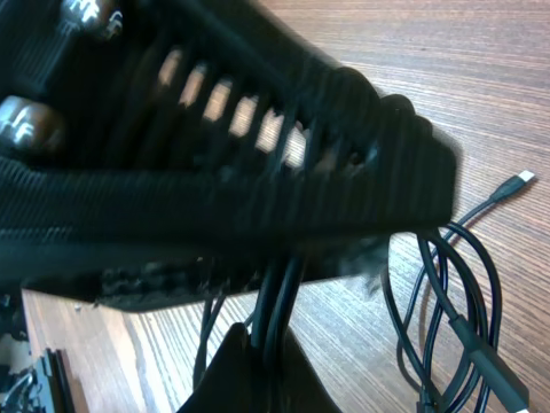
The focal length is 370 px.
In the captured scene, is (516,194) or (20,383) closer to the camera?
(516,194)

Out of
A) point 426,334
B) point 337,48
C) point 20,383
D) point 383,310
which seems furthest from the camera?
point 20,383

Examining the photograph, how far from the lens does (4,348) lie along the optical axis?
2.014 m

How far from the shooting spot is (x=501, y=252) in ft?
0.779

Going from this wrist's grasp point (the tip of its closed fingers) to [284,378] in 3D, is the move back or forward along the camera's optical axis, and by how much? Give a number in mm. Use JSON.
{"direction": "back", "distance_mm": 30}

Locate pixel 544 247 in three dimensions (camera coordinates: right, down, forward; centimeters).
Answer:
(16.2, 2.4, 22.6)

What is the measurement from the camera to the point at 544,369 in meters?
0.203

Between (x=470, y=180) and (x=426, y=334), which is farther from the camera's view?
(x=470, y=180)

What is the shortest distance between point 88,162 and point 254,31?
0.116 ft

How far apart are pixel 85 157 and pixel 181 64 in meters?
0.025

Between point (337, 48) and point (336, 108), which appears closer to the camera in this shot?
point (336, 108)

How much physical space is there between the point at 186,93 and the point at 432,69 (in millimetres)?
315

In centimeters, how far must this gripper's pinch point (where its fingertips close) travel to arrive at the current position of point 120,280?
4.0

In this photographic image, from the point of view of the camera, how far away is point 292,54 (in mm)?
63

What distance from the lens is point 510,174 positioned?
25.4 cm

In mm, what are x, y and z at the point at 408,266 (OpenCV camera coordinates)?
(94, 43, 266)

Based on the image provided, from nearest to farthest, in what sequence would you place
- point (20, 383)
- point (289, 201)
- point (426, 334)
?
1. point (289, 201)
2. point (426, 334)
3. point (20, 383)

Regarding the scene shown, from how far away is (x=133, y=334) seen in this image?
405 mm

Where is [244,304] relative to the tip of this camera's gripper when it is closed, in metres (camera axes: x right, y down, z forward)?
(-0.024, 0.054, 0.239)

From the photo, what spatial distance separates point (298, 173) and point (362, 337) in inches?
9.26

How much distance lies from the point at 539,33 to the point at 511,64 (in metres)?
0.030

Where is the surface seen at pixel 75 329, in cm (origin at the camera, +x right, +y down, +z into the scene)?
(-26.2, 16.1, 47.6)

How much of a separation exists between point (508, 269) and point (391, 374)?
0.325ft

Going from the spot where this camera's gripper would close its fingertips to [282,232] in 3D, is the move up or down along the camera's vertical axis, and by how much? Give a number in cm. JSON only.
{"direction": "up", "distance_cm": 3.1}

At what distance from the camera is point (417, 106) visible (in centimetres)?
31.9

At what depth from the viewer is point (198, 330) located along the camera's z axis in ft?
1.159

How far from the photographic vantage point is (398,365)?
244mm
